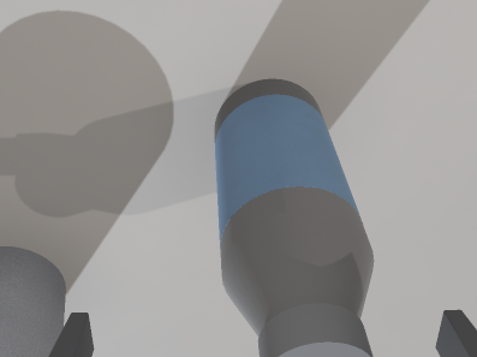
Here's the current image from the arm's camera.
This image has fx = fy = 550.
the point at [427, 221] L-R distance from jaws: 4 in right
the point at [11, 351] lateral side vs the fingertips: left
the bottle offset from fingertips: 0 in right / 0 in up / 1 in forward
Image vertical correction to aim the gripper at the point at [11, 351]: down
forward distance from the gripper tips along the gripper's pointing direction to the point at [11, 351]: 3 in
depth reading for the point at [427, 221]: 11 in
